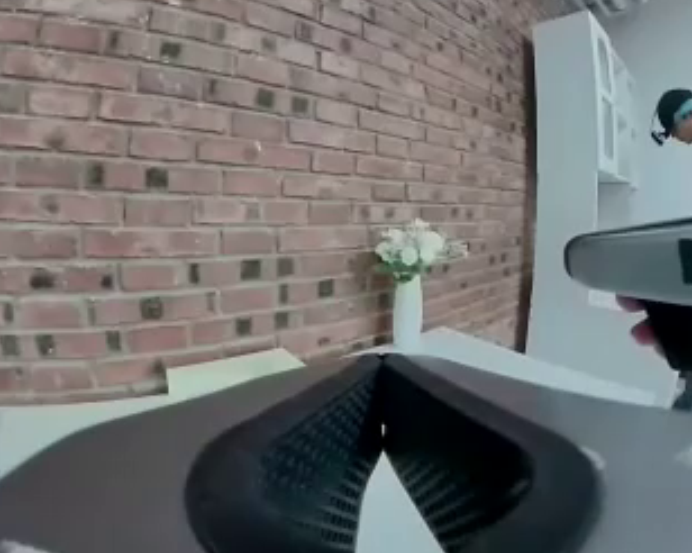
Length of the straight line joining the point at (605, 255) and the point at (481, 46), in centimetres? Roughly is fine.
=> Around 121 centimetres
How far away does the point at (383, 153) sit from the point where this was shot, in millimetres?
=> Around 812 millimetres
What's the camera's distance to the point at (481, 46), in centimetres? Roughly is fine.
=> Around 96 centimetres
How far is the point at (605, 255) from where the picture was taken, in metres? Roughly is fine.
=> Around 0.13 metres
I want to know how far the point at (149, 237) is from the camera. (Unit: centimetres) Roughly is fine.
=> Around 57 centimetres
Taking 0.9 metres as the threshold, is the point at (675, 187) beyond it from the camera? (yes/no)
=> Yes
